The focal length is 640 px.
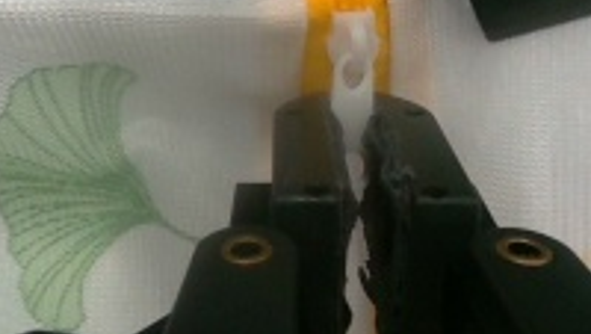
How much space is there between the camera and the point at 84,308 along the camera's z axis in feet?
0.358

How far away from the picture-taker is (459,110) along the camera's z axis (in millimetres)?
130

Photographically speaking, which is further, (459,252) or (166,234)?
(166,234)

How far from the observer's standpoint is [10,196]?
11.0cm

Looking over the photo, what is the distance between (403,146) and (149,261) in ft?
0.180

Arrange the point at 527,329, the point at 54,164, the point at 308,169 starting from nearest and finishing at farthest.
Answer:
the point at 527,329 < the point at 308,169 < the point at 54,164

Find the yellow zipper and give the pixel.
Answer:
(323,13)

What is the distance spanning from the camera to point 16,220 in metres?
0.110

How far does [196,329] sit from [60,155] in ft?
0.201

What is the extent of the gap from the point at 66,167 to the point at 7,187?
0.010 m

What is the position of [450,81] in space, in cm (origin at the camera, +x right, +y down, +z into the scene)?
(3.1, -1.7, 12.8)

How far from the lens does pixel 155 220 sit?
0.390ft

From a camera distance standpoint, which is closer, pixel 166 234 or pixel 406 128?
pixel 406 128

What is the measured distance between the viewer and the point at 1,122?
0.104m

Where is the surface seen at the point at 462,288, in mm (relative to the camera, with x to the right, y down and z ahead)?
(18, 13, 72)

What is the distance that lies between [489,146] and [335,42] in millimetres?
47

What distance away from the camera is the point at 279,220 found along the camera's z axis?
0.077m

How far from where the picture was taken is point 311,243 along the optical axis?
78 mm
